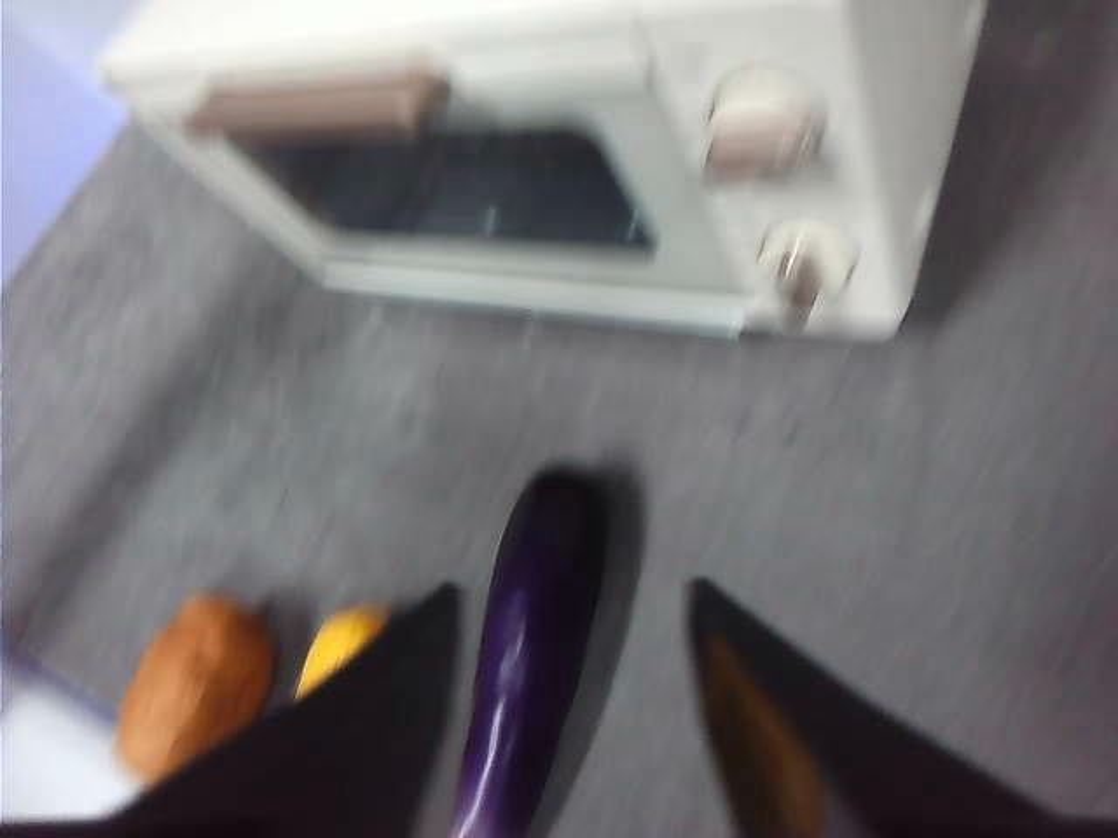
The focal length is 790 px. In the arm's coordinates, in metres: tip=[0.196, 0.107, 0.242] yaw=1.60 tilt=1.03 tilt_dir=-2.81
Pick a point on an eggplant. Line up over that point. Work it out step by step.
Eggplant: pixel (526, 674)
Going straight down, the gripper lands at: (839, 801)
Offset right in the picture ≈ -0.108 m
Offset up in the picture ≈ 0.046 m
Picture right, in the arm's axes = (cos(yaw), sin(yaw)) = (cos(1.60), sin(1.60)) = (-0.029, 1.000)
Picture up, in the arm's axes = (-sin(yaw), cos(yaw)) = (-1.000, -0.029)
Move = offset right × picture right + offset up × picture up = -0.108 × (-0.029, 1.000) + 0.046 × (-1.000, -0.029) = (-0.043, -0.109) m
Target = tip + move = (0.196, 0.107) + (-0.043, -0.109) = (0.153, -0.002) m
Distance to move = √((-0.043)² + (-0.109)²) = 0.117 m
Lined up before the move (within 0.02 m)? 0.117 ≥ 0.02, so no
